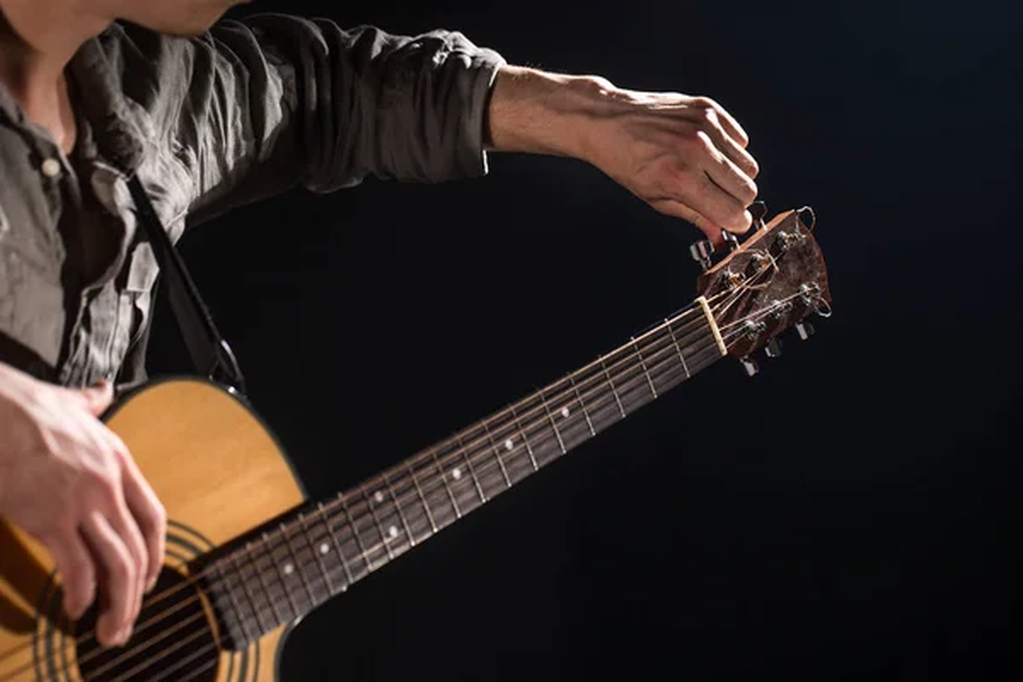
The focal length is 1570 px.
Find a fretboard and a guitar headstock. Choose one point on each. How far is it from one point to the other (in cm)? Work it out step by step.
Fretboard: at (445, 478), depth ≈ 118.4 cm
Guitar headstock: at (764, 283), depth ≈ 135.8 cm
Gap in the image plane ≈ 30.8 cm
Depth gap = 135.8 − 118.4 = 17.4 cm
Straight-line distance = √(gap in the image plane² + depth gap²) = √(30.8² + 17.4²) = 35.4 cm
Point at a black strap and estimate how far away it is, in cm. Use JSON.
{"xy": [188, 300], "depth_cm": 126.3}
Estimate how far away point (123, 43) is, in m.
1.263
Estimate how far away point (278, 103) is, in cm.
137.0
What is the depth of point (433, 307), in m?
1.777
